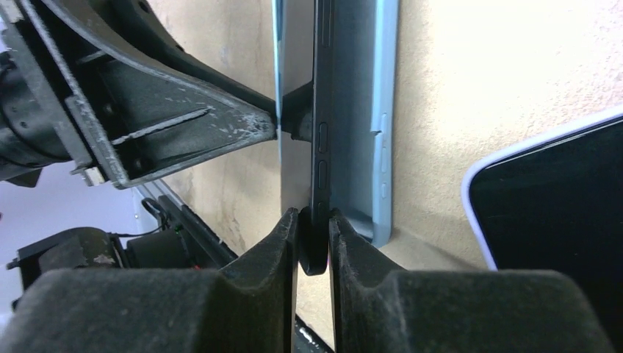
How far does the camera sit from point (78,170) in meters? Digits only.

0.158

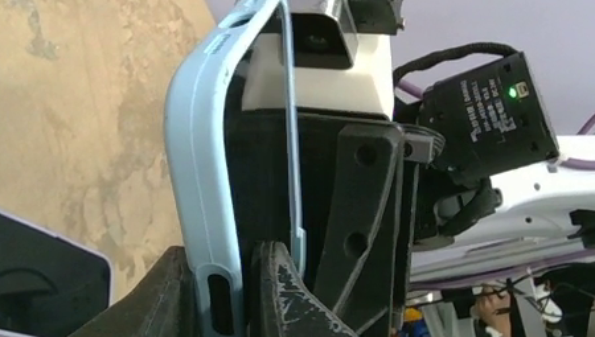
How far does the camera sit from point (355,44) in meters? Digits only.

0.225

